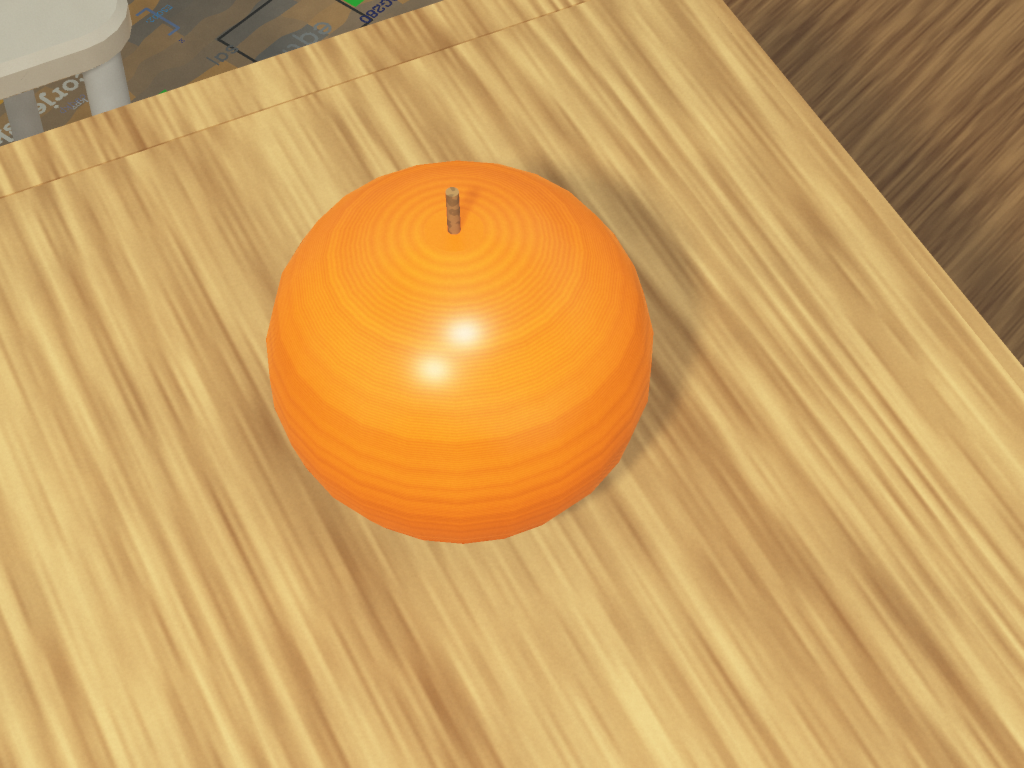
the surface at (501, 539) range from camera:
45 centimeters
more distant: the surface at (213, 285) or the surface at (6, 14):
The surface at (6, 14)
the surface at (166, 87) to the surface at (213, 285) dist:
162 centimeters
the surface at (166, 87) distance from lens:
208 centimeters
